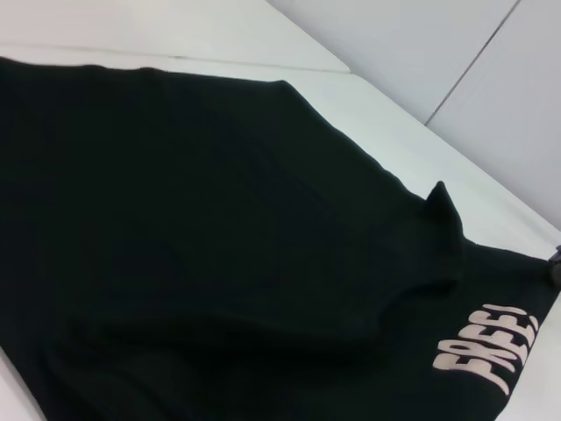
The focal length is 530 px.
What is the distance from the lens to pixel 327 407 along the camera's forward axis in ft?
1.015

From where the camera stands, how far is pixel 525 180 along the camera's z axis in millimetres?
927

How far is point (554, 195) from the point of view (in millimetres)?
907

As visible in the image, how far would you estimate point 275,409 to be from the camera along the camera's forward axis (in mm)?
296

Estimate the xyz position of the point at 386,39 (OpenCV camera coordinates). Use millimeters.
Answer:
(207, -324, 1001)

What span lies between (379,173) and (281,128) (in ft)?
0.422

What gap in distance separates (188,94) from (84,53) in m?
0.104

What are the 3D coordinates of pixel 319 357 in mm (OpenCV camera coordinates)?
(29, 92, 344)

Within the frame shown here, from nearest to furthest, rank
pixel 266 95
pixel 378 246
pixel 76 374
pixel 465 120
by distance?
pixel 76 374 < pixel 378 246 < pixel 266 95 < pixel 465 120

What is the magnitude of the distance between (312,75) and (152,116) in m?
0.439

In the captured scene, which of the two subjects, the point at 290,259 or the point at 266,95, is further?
the point at 266,95

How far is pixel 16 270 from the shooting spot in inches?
11.33

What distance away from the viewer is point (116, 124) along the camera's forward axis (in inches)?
17.53

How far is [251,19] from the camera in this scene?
927 mm

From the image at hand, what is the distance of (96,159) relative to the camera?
396 mm

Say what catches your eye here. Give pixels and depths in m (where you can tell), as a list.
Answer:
- lettering [486, 350]
- shirt [219, 228]: 0.407 m
- table [422, 132]: 0.935 m

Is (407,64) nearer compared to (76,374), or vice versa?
(76,374)

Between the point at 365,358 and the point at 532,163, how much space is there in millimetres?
692
